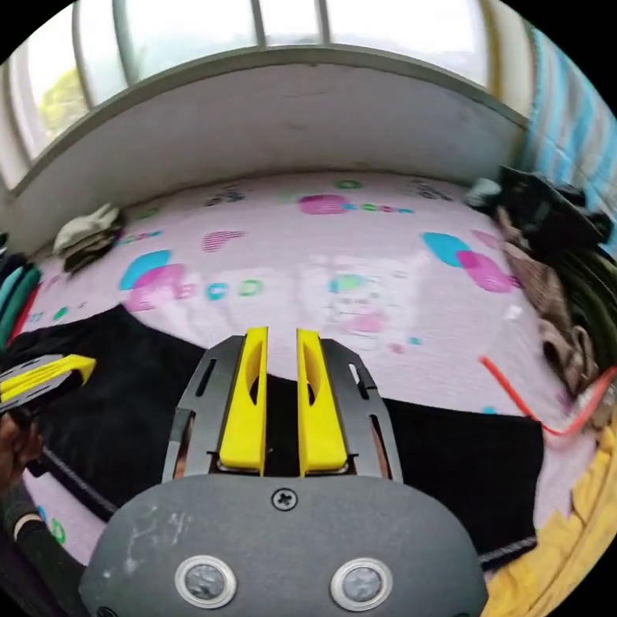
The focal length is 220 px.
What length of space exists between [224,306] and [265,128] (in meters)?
0.78

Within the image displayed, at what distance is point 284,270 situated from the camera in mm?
463

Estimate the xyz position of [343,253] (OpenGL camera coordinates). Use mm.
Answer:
(82, 126, -501)

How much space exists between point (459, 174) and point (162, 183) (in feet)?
4.73

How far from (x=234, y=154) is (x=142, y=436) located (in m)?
1.00

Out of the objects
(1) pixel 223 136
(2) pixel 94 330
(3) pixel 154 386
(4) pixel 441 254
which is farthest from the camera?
(1) pixel 223 136

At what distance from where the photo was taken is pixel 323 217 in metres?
0.61

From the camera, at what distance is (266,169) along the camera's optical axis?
2.757 feet

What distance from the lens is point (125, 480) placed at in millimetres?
175

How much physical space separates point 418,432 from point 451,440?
5.5 centimetres

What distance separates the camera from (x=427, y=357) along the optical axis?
13.22 inches

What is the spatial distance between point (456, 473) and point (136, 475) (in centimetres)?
43.6

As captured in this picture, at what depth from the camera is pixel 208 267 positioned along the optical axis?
475mm

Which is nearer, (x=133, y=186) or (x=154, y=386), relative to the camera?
(x=154, y=386)

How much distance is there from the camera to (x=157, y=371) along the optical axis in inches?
11.45

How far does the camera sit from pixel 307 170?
86.3 cm

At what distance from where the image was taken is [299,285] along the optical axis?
0.43m

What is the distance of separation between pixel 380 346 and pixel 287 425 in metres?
0.20

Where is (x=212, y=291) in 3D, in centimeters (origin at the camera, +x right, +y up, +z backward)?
(-19.7, 3.8, -42.7)

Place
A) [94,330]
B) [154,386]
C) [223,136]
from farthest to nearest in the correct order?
1. [223,136]
2. [94,330]
3. [154,386]

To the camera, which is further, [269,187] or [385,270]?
[269,187]

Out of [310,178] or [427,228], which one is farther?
[310,178]

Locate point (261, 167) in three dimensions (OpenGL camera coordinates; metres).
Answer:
(-0.186, 0.606, -0.831)
